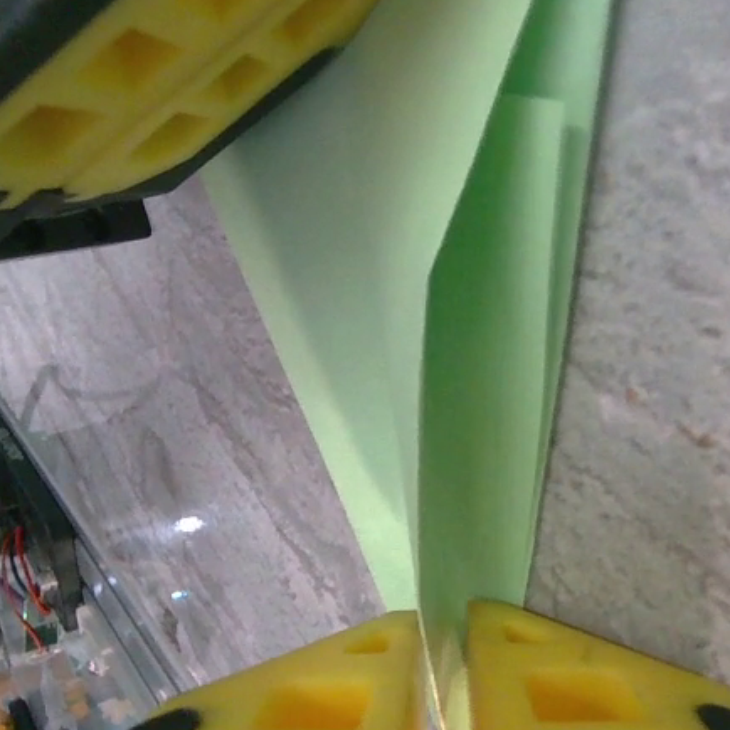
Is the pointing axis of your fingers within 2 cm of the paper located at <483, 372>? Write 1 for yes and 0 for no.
0
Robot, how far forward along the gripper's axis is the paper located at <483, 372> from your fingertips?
6 mm
